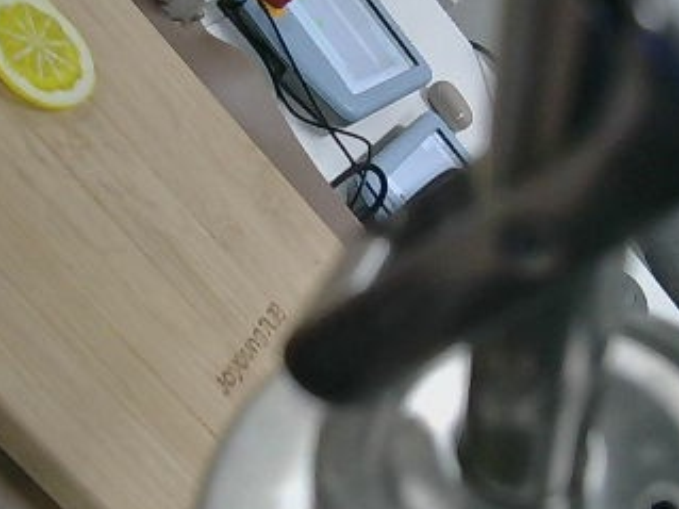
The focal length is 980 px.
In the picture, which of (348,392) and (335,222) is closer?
(348,392)

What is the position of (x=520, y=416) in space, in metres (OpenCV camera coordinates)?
(0.026, 0.023, 0.142)

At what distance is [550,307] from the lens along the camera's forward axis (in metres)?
0.128

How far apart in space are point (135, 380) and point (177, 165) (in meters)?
0.128

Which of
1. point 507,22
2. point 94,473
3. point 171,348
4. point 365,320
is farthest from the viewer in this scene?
point 171,348

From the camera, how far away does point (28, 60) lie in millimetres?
426

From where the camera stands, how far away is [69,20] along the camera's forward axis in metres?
0.474

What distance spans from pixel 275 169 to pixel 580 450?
40.3 cm

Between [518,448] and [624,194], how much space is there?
0.048 meters

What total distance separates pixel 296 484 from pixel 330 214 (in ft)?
1.382

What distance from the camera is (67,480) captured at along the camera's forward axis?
349 mm

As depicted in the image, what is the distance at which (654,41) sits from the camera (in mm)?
107

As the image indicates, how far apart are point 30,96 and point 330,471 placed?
1.003 ft

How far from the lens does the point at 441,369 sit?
156 millimetres

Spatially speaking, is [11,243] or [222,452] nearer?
[222,452]

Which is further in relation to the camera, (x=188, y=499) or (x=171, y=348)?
(x=171, y=348)

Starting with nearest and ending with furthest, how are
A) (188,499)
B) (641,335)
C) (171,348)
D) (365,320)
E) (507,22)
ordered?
(507,22)
(365,320)
(641,335)
(188,499)
(171,348)

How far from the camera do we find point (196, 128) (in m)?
0.504

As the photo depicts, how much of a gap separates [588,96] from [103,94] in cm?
38.3

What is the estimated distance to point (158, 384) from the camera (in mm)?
398

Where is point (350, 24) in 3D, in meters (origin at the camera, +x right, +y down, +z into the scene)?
(0.010, -0.217, 0.927)

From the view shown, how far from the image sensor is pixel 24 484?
1.150 ft

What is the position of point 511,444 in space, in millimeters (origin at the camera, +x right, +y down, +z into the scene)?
(26, 28, 146)
